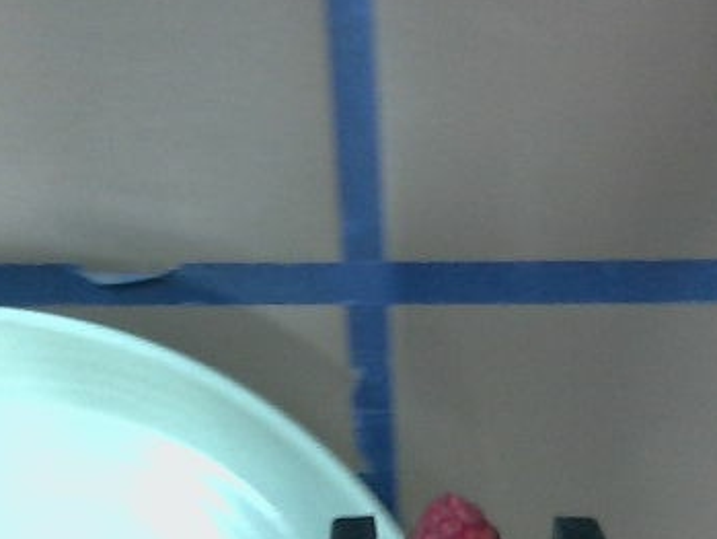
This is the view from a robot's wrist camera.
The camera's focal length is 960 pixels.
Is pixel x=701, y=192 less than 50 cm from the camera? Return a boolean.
True
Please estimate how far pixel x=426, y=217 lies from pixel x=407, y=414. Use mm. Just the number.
46
